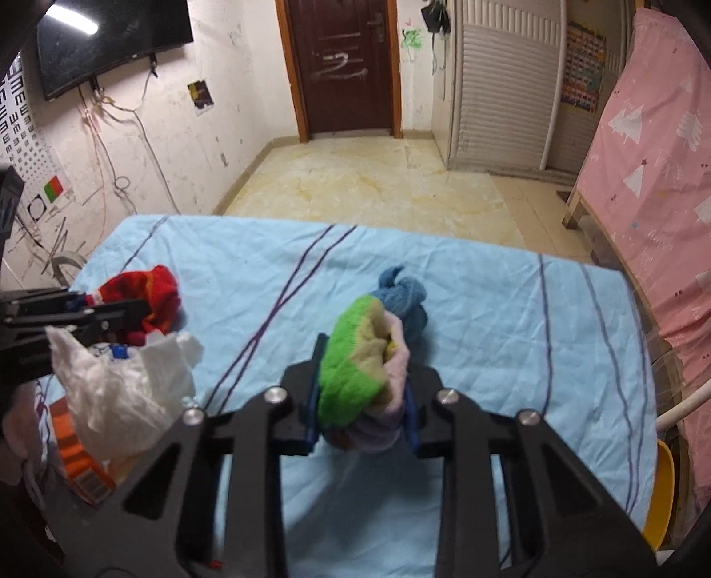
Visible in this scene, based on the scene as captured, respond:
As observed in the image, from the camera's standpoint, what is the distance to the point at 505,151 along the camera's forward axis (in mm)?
1545

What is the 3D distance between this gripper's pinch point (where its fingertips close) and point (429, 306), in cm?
5.2

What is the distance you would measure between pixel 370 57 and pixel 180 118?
149.6 cm

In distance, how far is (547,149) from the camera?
1435mm

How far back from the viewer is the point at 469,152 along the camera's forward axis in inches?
63.25

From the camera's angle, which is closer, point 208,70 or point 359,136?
point 208,70

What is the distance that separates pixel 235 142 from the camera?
166.9cm

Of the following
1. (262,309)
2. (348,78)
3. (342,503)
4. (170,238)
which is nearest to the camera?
(342,503)

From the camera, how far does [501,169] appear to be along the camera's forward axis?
164.0cm

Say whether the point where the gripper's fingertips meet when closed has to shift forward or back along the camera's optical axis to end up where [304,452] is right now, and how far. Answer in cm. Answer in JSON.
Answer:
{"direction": "back", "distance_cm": 6.3}

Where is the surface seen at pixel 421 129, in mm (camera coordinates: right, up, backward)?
(534, 1313, -2083)

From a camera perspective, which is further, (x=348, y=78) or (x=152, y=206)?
(x=348, y=78)

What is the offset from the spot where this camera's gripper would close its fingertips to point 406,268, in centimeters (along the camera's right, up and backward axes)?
(2.8, 4.4, -4.4)

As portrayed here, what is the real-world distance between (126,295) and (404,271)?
201mm

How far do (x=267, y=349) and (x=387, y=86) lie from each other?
92.20 inches

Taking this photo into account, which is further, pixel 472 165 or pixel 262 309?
pixel 472 165

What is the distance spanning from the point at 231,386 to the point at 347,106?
2.413 m

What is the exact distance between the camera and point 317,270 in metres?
0.181

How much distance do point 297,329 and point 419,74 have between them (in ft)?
7.577

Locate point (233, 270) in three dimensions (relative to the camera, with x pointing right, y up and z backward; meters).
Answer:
(-0.094, 0.007, -0.189)

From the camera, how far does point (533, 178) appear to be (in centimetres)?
163.6

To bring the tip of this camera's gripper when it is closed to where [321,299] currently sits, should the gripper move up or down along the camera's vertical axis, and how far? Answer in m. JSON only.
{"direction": "up", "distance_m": 0.025}

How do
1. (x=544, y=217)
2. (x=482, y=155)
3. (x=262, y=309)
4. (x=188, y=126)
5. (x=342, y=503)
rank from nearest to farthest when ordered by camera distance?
(x=342, y=503)
(x=262, y=309)
(x=188, y=126)
(x=544, y=217)
(x=482, y=155)

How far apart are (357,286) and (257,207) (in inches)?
64.72

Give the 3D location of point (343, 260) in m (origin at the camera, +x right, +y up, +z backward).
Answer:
(-0.011, 0.013, -0.184)

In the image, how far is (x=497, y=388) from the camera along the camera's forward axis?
120 millimetres

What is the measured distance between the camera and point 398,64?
1.632m
